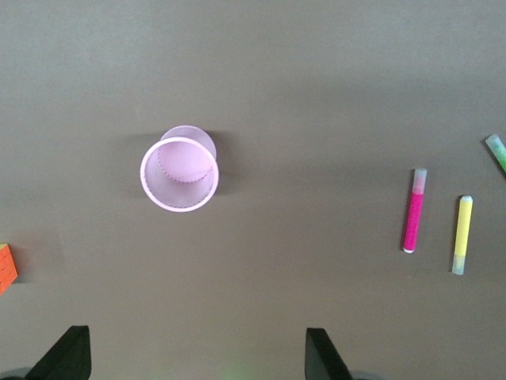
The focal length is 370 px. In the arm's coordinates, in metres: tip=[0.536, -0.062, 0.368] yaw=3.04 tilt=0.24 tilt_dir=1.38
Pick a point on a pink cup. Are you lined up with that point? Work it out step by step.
Pink cup: at (179, 173)
Where the gripper would land: (215, 189)
Error right in the picture ≈ -0.053 m
Error up in the picture ≈ 0.001 m
Picture right, in the arm's axes = (cos(yaw), sin(yaw)) = (cos(3.04), sin(3.04)) = (-0.995, 0.101)
Picture up, in the arm's axes = (-sin(yaw), cos(yaw)) = (-0.101, -0.995)
Move = error right × picture right + error up × picture up = -0.053 × (-0.995, 0.101) + 0.001 × (-0.101, -0.995) = (0.053, -0.006) m
Goal = tip + move = (0.536, -0.062) + (0.053, -0.006) = (0.589, -0.068) m
Distance to move = √(0.053² + (-0.006)²) = 0.053 m
Lined up (within 0.02 m)? 0.053 ≥ 0.02, so no
